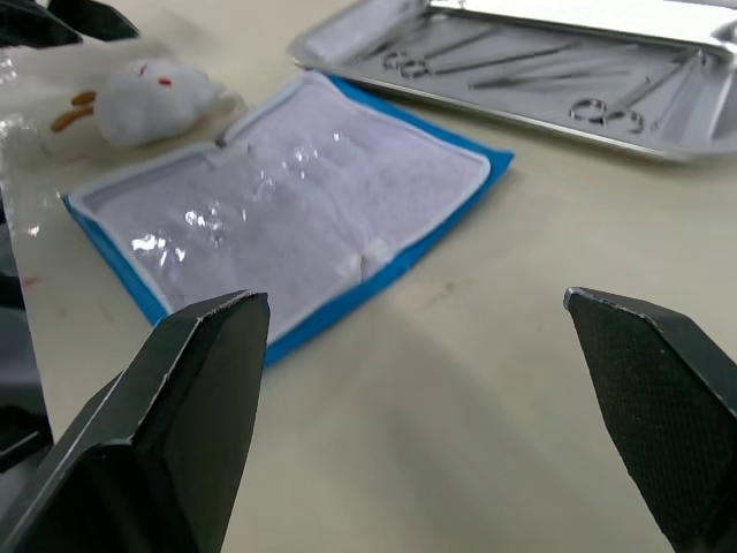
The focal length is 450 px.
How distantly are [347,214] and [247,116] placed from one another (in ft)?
0.403

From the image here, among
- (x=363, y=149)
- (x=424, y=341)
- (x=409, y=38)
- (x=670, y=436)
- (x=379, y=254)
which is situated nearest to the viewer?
(x=670, y=436)

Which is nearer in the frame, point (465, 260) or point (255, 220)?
point (465, 260)

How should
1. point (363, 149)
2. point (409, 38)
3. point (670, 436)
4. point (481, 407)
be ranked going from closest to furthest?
point (670, 436) → point (481, 407) → point (363, 149) → point (409, 38)

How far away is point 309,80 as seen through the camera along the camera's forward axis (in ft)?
1.021

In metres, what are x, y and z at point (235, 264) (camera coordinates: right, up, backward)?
(-0.066, 0.004, -0.223)

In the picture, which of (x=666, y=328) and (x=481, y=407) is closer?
(x=666, y=328)

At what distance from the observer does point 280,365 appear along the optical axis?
0.181 metres

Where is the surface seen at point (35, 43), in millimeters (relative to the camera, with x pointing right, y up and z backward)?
(-256, 176, -342)

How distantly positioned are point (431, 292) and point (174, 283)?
122mm

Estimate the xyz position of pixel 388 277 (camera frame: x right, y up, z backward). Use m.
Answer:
(0.009, -0.002, -0.203)

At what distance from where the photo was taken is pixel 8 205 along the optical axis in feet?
0.955

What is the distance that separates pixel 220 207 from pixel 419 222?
11.5 cm

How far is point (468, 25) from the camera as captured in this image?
0.363m

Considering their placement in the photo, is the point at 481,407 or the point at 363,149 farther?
the point at 363,149

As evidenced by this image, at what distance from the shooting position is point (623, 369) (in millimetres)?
78

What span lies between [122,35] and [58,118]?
0.300 ft

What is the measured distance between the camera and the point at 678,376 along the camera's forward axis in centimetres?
6.4

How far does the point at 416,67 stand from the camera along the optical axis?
0.326 m

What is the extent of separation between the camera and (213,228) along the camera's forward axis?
0.244m

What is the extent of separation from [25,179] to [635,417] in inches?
15.18

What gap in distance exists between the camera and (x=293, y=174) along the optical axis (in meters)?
0.268

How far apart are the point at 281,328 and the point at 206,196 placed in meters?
0.115
